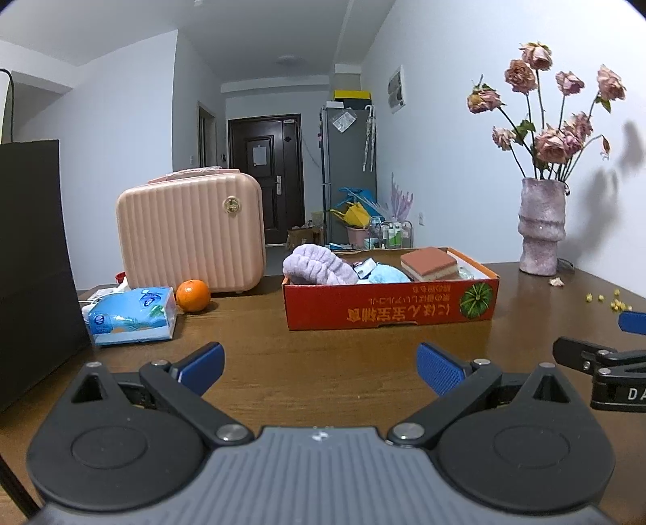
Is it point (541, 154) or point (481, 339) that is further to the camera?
point (541, 154)

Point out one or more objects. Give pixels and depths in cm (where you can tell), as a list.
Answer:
- pink layered sponge (430, 264): 48.1 cm
- dark panel (36, 263)
- blue tissue pack (131, 315): 38.2 cm
- lilac headband (318, 266): 42.3 cm
- red cardboard box (387, 309): 42.5 cm
- pink ribbed case (189, 236): 54.3 cm

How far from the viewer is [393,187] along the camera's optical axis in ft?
8.417

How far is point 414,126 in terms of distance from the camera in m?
1.919

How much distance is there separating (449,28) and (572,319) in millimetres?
1609

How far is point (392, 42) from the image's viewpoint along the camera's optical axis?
6.577 ft

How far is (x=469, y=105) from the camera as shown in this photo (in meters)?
0.469

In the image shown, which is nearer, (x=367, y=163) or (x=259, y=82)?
(x=367, y=163)

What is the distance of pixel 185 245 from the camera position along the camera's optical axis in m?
0.547

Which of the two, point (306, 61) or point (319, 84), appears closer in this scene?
point (306, 61)

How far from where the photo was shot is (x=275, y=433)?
5.9 centimetres

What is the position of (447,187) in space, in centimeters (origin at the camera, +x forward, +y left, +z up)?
(157.2, -71.7, 47.1)

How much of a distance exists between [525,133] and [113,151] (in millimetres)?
3226

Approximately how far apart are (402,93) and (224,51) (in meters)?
2.392

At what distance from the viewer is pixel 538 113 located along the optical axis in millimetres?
732

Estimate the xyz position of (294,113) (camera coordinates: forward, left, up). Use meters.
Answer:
(4.423, 0.444, 2.545)

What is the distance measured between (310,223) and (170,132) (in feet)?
9.306

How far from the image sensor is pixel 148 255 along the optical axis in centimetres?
54.1
